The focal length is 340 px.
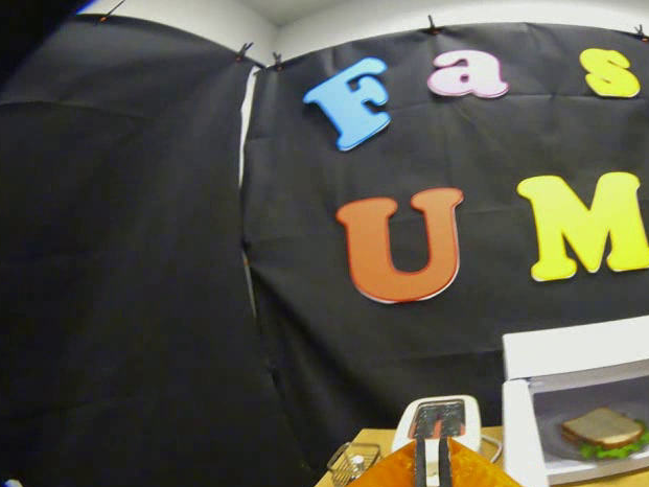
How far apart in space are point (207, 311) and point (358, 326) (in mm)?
365

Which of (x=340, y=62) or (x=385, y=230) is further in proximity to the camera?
(x=340, y=62)

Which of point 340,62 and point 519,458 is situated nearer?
point 519,458

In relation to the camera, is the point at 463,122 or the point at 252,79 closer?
the point at 463,122

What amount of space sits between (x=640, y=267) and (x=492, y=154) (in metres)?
0.487

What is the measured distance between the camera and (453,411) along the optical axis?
1.303 ft

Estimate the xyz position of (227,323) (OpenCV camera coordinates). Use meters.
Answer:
(-0.245, 0.202, 0.770)

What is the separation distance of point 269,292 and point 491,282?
54.6 cm

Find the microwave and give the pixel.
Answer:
(643, 376)

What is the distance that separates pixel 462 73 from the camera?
785 mm

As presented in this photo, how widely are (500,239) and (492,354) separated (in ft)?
0.994

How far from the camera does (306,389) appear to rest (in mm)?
790

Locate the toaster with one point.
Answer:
[436,420]

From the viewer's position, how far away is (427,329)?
69.9 cm

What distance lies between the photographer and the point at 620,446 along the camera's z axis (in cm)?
23.5

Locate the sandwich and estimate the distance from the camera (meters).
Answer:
(606, 432), 0.274 meters

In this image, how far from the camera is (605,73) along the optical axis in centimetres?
60.5

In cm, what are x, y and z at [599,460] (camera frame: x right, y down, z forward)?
(36.1, 34.6, 25.0)

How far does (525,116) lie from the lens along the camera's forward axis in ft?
2.294

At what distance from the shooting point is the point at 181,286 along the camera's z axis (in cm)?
71.1
